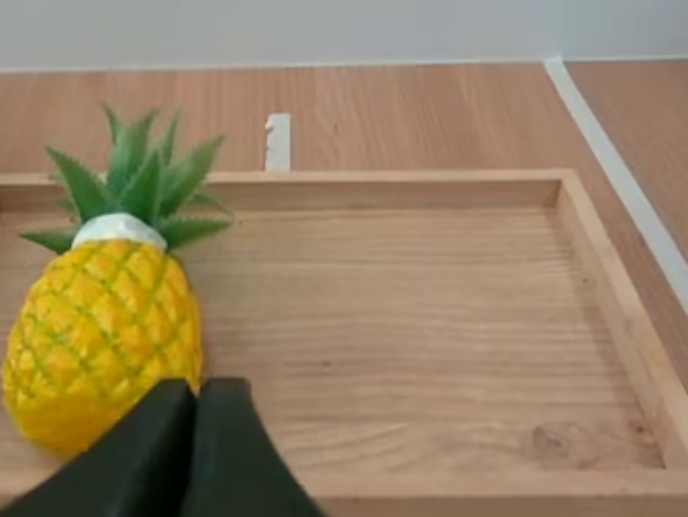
[request] In this picture, how far from the camera is the spot at pixel (297, 176)?
[reply] 34.4 centimetres.
[request] In this picture, how far from the camera is the yellow pineapple at (107, 321)?
[reply] 21.7 centimetres.
[request] In this picture, how far from the camera is the spot at pixel (407, 313)?
[reply] 30.3 centimetres.
